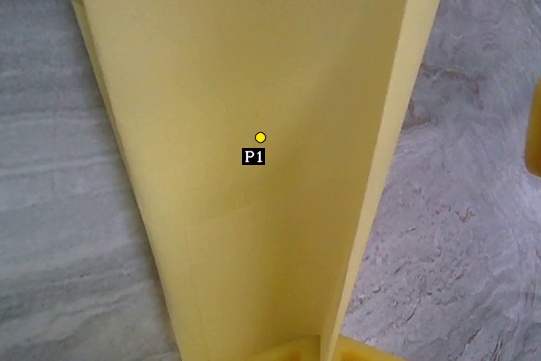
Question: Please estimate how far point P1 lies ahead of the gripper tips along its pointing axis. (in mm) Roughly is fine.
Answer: 5mm.

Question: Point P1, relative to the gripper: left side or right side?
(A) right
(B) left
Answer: (B)

